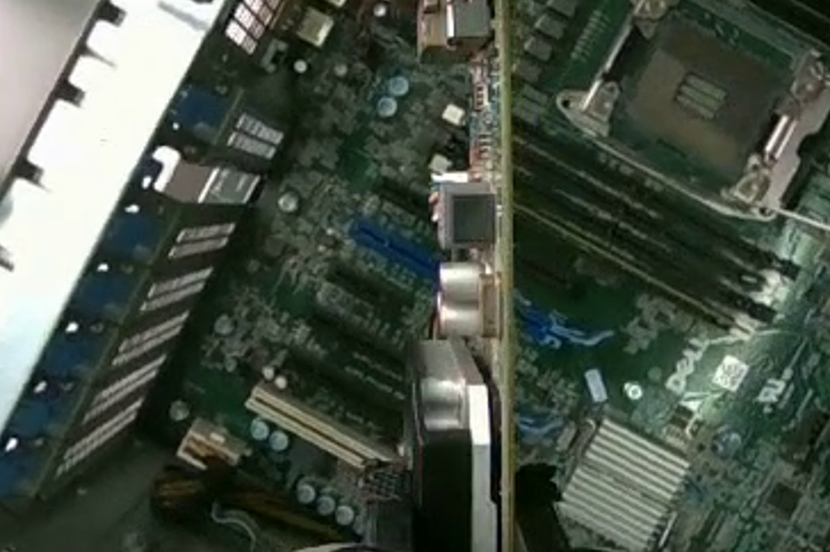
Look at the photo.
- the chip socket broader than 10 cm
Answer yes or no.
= no
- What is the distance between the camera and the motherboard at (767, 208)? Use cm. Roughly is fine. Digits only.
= 37
